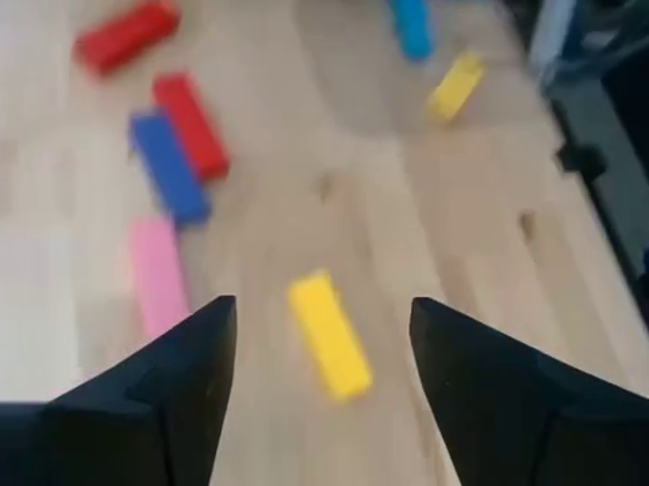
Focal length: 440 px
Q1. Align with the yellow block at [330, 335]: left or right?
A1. Right

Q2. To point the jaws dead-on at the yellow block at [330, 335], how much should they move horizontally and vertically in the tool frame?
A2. Right 1.6 cm, down 8.1 cm

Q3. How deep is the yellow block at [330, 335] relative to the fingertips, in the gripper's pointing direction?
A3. 12.7 cm

